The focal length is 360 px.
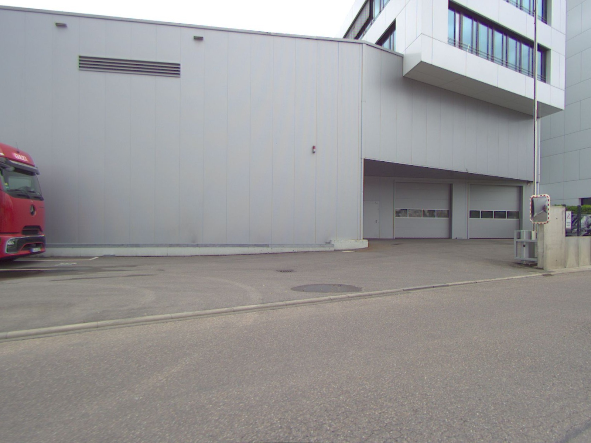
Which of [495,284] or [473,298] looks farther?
[495,284]

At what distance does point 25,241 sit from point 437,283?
504 inches

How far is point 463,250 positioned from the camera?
48.9 ft

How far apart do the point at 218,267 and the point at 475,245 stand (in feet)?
39.5

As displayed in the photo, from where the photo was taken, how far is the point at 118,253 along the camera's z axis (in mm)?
14289

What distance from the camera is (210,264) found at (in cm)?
1145

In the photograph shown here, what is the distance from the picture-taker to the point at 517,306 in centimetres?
658

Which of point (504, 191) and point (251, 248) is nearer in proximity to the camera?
point (251, 248)

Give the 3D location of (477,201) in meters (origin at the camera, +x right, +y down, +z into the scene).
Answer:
(12.31, -1.35, 24.95)

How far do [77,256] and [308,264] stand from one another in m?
8.76

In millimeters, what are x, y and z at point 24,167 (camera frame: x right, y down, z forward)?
(-9209, -1779, 12194)

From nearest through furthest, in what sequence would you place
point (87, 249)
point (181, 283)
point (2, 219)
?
1. point (181, 283)
2. point (2, 219)
3. point (87, 249)

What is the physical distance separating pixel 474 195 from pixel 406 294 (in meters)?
20.3

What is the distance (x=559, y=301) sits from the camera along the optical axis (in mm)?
7131

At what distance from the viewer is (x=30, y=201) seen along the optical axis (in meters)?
12.0

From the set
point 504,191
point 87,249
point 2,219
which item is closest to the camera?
point 2,219

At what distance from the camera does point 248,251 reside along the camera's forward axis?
1526 centimetres

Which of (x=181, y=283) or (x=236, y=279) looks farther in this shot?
(x=236, y=279)

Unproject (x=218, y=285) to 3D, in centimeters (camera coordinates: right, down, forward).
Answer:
(-162, 131, 763)

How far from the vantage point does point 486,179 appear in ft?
81.1

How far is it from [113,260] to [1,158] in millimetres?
4443

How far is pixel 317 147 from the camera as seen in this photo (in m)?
16.6

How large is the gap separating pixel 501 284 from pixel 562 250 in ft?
21.2
